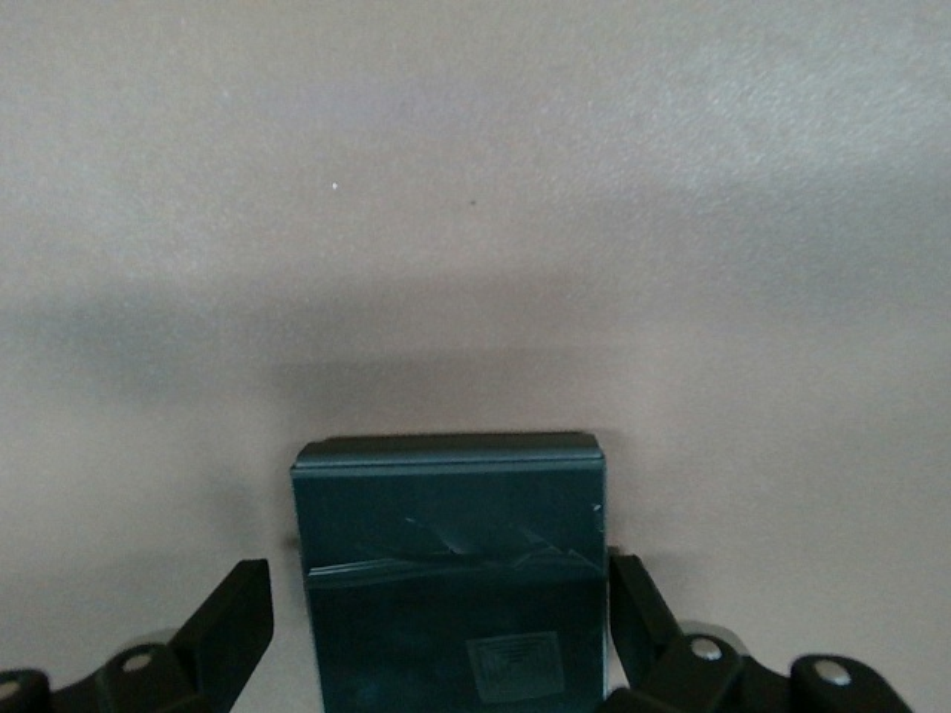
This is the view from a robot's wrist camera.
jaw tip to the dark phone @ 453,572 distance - 4 cm
